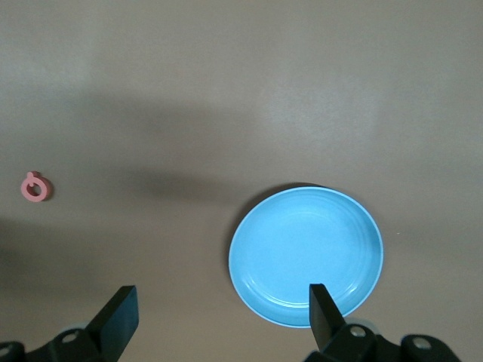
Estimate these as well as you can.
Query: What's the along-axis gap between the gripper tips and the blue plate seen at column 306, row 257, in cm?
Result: Around 22.3 cm forward.
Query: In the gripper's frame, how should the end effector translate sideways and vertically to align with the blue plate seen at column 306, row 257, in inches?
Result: It's 3.9 in to the right and 2.7 in down.
